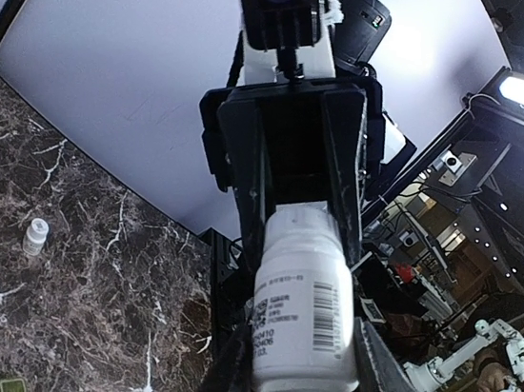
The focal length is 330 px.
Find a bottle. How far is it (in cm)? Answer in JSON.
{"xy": [303, 294], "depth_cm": 8.5}
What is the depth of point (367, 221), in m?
0.877
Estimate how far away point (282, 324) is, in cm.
7.9
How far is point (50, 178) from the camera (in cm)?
45.3
